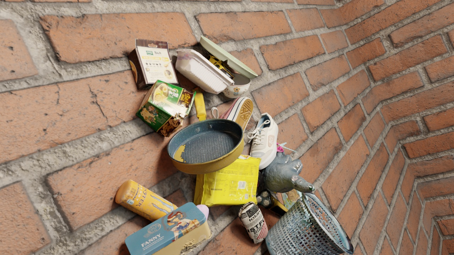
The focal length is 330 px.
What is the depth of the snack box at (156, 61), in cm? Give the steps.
Edges: (146, 39), (146, 89)
Real size across the view ≈ 13.8 cm
Size in pixels = 89 - 39 = 50 px
Depth = focal length * real size / size in pixels = 330 * 13.8 / 50 = 91.1 cm
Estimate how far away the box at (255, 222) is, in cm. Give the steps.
Edges: (244, 204), (264, 239)
Real size across the view ≈ 11.8 cm
Size in pixels = sqrt((264 - 244)^2 + (239 - 204)^2) = 40 px
Depth = focal length * real size / size in pixels = 330 * 11.8 / 40 = 97.4 cm
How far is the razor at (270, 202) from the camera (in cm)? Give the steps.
Edges: (258, 193), (282, 215)
Real size across the view ≈ 11.0 cm
Size in pixels = sqrt((282 - 258)^2 + (215 - 193)^2) = 33 px
Depth = focal length * real size / size in pixels = 330 * 11.0 / 33 = 110.0 cm
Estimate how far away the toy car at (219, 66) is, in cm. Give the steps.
Edges: (208, 55), (234, 77)
Real size across the view ≈ 10.9 cm
Size in pixels = sqrt((234 - 208)^2 + (77 - 55)^2) = 34 px
Depth = focal length * real size / size in pixels = 330 * 10.9 / 34 = 105.8 cm
